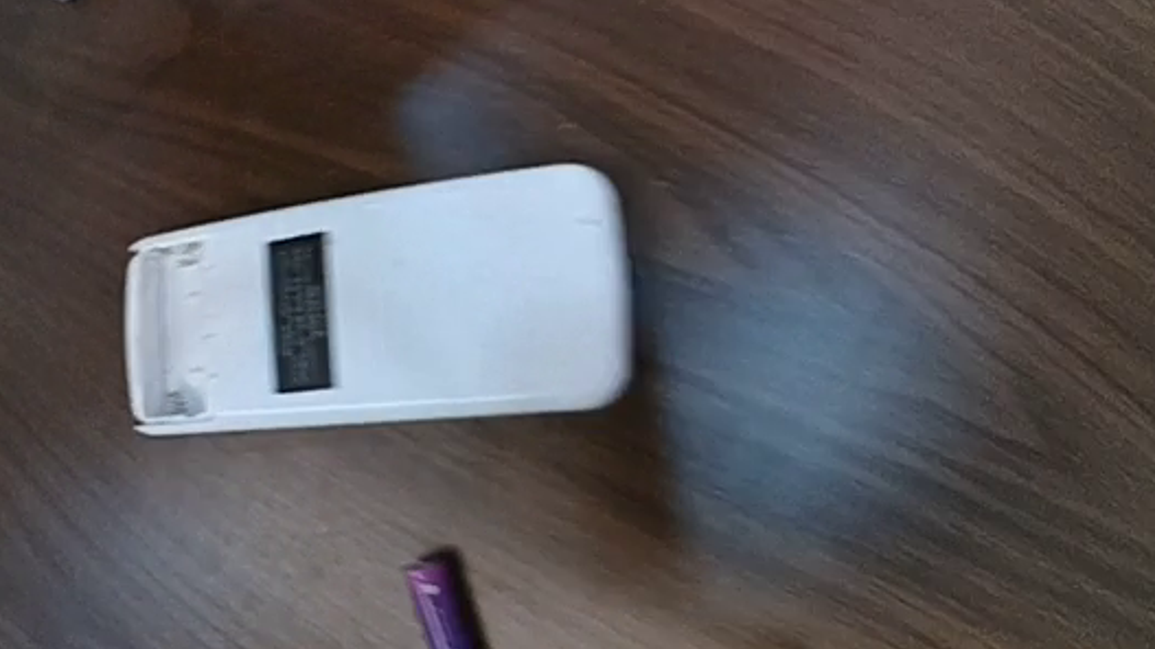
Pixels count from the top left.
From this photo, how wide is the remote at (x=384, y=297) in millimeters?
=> 52 millimetres
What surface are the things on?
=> a brown wood-grain surface
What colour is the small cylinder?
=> purple
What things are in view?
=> a remote and a battery
